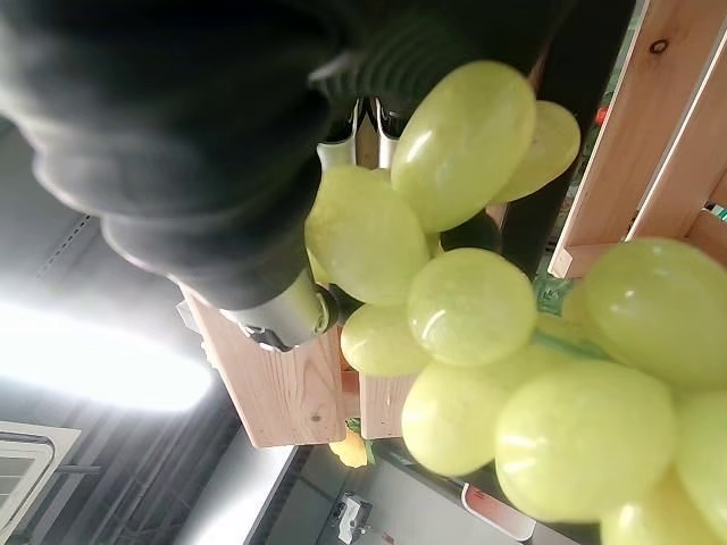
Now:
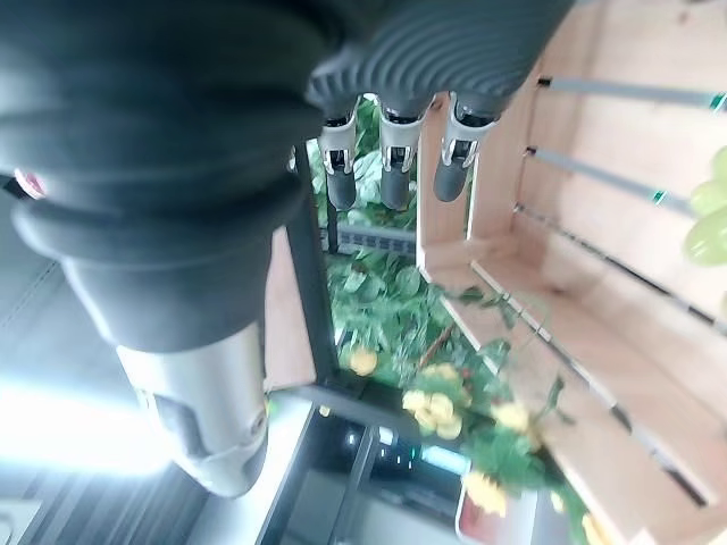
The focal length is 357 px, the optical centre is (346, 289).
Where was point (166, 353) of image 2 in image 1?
moved
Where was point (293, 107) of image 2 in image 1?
on the gripper
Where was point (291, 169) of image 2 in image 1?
on the gripper
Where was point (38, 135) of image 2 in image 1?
moved
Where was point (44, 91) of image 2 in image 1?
moved
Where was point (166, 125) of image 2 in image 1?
on the gripper
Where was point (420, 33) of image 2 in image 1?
moved
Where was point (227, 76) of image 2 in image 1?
on the gripper
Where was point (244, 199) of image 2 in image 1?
on the gripper
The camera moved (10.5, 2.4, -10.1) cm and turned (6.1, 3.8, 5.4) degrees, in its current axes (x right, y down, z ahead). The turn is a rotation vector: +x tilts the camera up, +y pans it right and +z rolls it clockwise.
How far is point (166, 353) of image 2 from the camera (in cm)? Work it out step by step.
In image 1: it moved, so can't triangulate
Depth by eye ~ 6.6 cm
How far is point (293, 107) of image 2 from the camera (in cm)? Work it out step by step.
In image 1: it moves with the camera, so can't triangulate
Depth by eye ~ 5.5 cm
